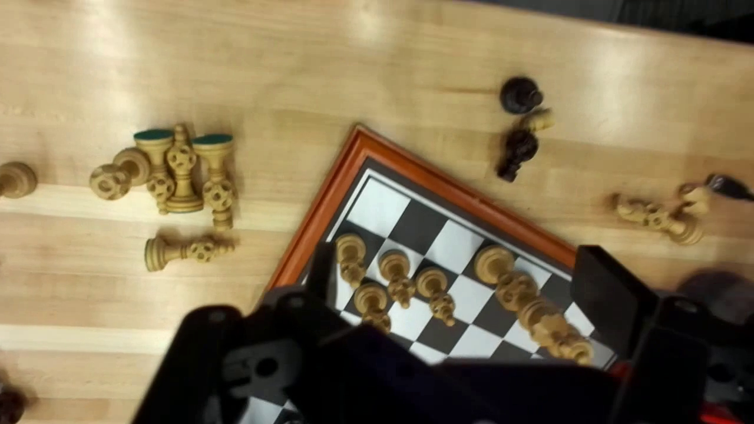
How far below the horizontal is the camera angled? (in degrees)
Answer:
70
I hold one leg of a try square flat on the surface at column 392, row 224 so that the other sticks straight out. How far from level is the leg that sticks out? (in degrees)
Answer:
89
